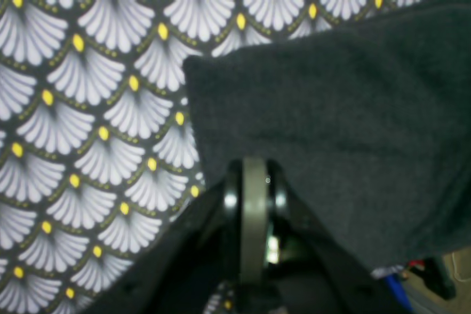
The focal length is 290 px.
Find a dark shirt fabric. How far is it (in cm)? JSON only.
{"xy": [394, 106], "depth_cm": 15.4}
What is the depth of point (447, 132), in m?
0.17
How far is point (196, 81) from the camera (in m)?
0.13
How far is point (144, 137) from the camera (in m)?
0.15
